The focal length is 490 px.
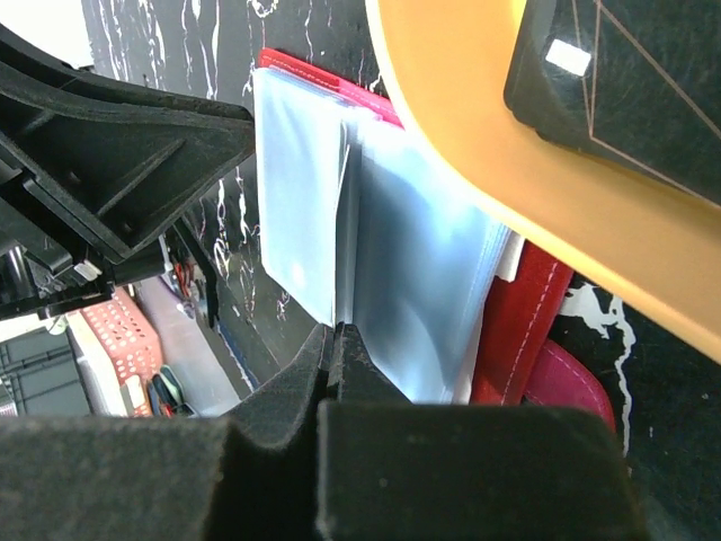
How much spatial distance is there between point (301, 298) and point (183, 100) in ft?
0.332

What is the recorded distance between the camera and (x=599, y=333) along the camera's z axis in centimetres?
11.5

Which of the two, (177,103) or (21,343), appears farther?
(21,343)

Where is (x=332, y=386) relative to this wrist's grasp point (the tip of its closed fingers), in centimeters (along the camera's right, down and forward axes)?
(0.3, 0.3, -5.7)

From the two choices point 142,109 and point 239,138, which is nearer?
point 142,109

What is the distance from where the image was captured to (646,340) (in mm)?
106

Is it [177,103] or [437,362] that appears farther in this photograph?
[177,103]

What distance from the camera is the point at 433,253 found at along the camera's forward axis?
0.145 metres

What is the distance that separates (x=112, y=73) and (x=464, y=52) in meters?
0.517

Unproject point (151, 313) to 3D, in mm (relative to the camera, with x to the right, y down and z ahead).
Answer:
(-336, 70, 781)

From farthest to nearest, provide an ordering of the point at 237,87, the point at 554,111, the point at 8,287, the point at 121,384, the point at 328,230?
the point at 121,384
the point at 8,287
the point at 237,87
the point at 328,230
the point at 554,111

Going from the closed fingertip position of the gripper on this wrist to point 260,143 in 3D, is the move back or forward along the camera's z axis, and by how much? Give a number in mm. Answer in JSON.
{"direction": "forward", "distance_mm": 59}

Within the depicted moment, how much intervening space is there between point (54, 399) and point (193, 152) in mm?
2660

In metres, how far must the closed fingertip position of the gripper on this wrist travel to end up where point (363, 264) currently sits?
0.038

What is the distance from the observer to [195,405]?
0.671m

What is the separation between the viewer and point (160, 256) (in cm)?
44.9

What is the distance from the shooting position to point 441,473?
0.030 metres

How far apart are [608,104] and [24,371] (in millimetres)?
2975

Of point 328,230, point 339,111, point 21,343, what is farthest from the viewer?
point 21,343

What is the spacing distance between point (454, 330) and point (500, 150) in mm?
72

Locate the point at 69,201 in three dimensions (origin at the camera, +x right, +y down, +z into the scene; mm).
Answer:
(-114, -27, 190)

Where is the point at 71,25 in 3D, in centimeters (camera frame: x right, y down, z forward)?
(-34.5, -29.3, 58.0)

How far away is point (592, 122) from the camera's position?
0.077 metres

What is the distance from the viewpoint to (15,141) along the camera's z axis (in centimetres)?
17.4

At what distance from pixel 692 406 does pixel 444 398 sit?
2.74 inches

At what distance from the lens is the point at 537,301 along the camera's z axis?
12.3 cm

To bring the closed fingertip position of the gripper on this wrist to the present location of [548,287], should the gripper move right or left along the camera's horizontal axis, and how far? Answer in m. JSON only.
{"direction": "right", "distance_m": 0.054}
